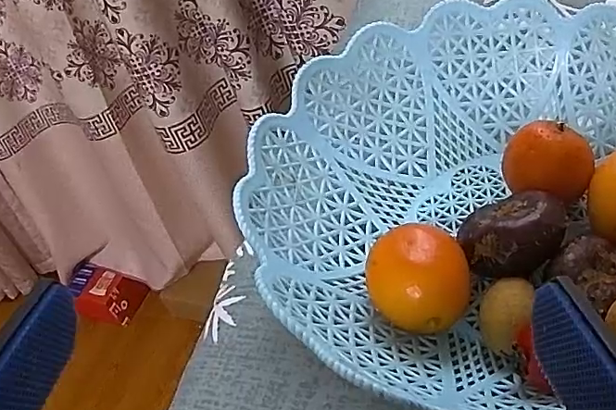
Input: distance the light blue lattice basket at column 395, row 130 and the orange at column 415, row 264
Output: Around 0.095 m.
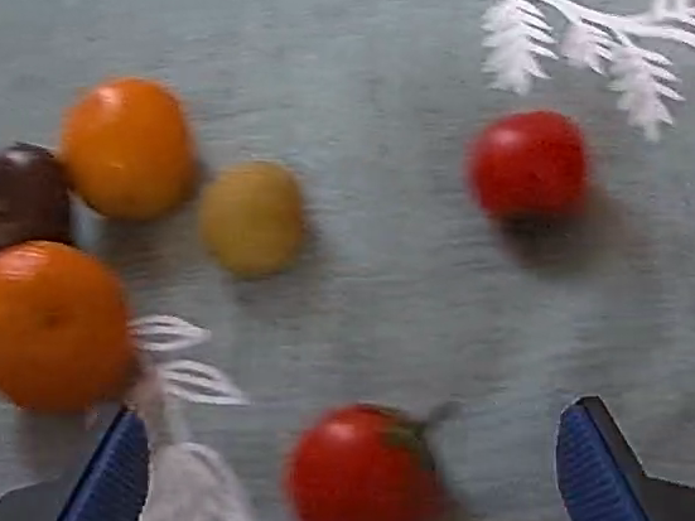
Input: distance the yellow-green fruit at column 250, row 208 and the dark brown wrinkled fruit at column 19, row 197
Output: Around 0.064 m.
